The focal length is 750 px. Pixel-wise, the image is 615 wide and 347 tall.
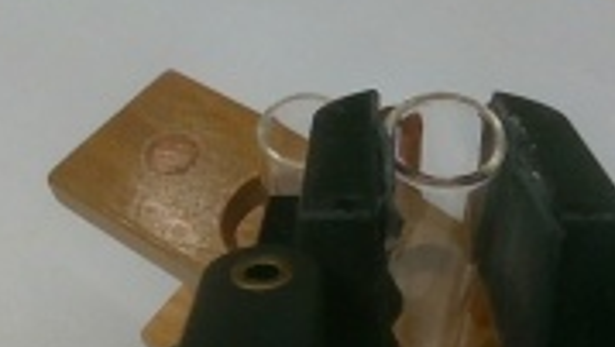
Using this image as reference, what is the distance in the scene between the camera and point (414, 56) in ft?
0.907

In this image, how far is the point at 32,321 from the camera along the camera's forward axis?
0.744 feet

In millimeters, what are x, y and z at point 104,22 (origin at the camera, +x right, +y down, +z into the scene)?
(-82, -62, 307)

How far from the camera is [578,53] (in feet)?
0.886

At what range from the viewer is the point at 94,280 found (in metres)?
0.233

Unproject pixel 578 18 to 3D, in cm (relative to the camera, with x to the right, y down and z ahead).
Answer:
(10.6, -6.0, 28.1)

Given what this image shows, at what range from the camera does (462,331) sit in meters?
0.097

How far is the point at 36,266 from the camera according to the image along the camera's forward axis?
0.781 feet

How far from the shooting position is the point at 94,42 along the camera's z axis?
29.9cm

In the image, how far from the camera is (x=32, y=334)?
0.224 meters

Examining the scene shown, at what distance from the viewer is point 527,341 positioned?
0.255 feet

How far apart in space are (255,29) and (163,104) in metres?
0.146

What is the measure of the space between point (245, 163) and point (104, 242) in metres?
0.112

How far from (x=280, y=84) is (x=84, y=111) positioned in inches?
2.82

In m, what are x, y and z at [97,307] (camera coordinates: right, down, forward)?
(-0.061, 0.039, 0.227)

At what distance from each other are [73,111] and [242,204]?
0.156 m

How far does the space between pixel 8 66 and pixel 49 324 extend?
0.117m
